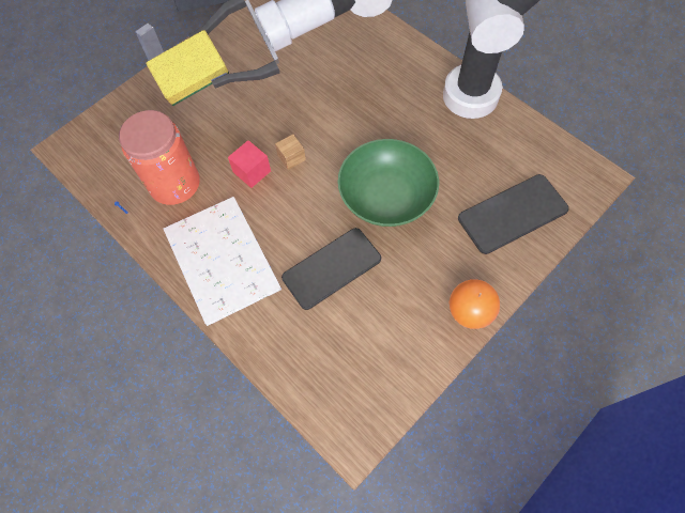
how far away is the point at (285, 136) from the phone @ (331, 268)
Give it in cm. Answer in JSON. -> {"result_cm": 25.7}
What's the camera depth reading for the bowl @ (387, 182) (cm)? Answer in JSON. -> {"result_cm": 89.8}
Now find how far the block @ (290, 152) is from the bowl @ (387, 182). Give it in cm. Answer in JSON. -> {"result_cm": 16.1}
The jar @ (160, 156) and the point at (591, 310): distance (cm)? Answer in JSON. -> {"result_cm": 139.7}
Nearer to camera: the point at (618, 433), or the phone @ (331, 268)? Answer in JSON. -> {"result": "phone @ (331, 268)"}
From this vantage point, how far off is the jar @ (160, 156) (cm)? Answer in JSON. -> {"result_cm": 78.3}
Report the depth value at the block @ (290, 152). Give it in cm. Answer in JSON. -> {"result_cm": 88.9}
